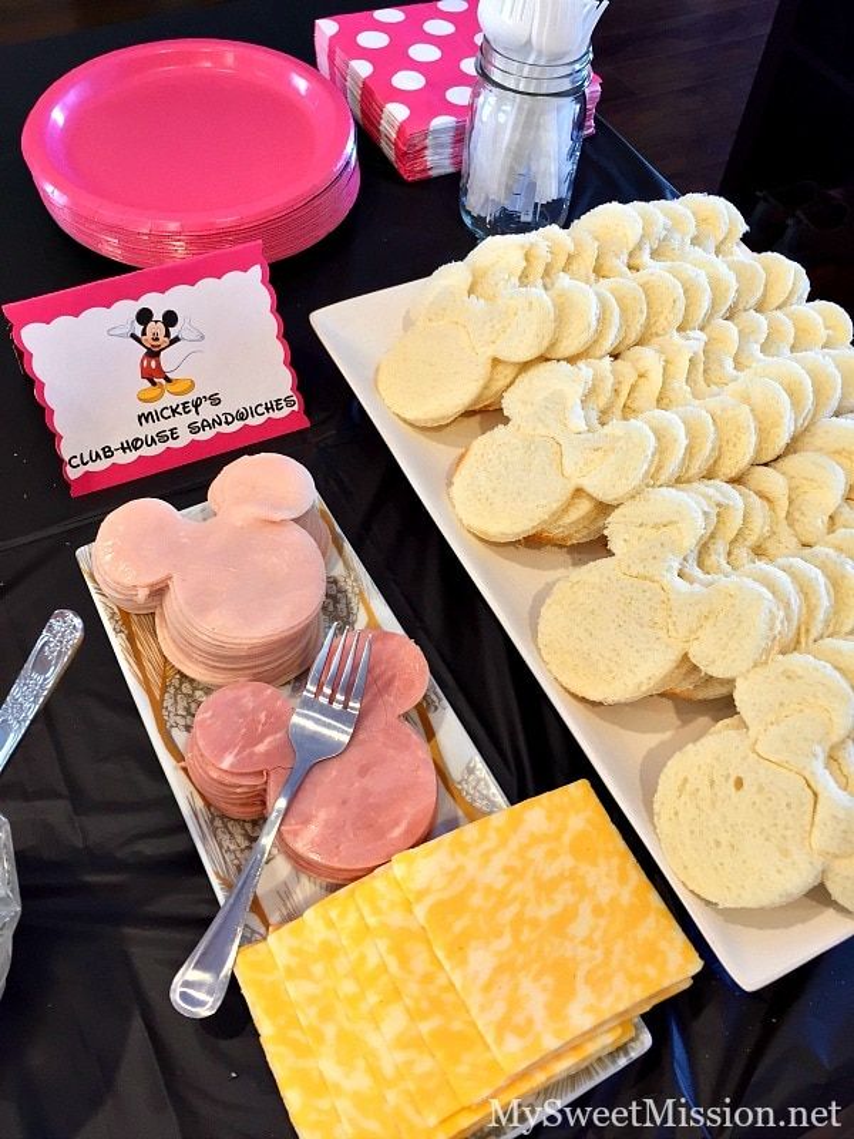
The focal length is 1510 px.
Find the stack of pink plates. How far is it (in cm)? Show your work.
Pixel: (194, 151)
Opposite edges: (23, 148), (353, 154)
Size in the image = sqrt((353 - 23)**2 + (154 - 148)**2) = 330 px
Actual size ~ 19.8 cm
Depth = focal length * actual size / size in the image = 1510 * 19.8 / 330 = 90.6 cm
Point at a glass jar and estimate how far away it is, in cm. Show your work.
Pixel: (523, 143)
Opposite edges: (501, 232), (540, 64)
Size in the image = sqrt((540 - 501)**2 + (232 - 64)**2) = 172 px
Actual size ~ 10.1 cm
Depth = focal length * actual size / size in the image = 1510 * 10.1 / 172 = 88.7 cm
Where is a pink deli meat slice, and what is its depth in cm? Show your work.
Pixel: (339, 786)
Opposite edges: (188, 749), (436, 780)
Size in the image = sqrt((436 - 188)**2 + (780 - 749)**2) = 250 px
Actual size ~ 10.9 cm
Depth = focal length * actual size / size in the image = 1510 * 10.9 / 250 = 65.8 cm
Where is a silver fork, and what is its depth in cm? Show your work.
Pixel: (309, 746)
Opposite edges: (187, 1014), (360, 635)
Size in the image = sqrt((360 - 187)**2 + (1014 - 635)**2) = 417 px
Actual size ~ 17.8 cm
Depth = focal length * actual size / size in the image = 1510 * 17.8 / 417 = 64.5 cm
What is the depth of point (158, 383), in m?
0.791
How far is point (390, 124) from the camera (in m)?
0.967
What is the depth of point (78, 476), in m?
0.797
